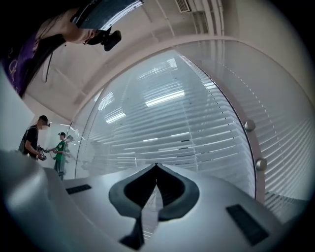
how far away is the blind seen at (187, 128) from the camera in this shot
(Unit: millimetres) about 209 mm
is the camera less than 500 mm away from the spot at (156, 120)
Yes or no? yes
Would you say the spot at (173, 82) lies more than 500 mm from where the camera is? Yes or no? no
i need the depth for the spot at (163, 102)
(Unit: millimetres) about 293 mm
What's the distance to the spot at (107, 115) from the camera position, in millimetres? about 447 mm
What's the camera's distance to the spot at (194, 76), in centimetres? about 28.1 cm
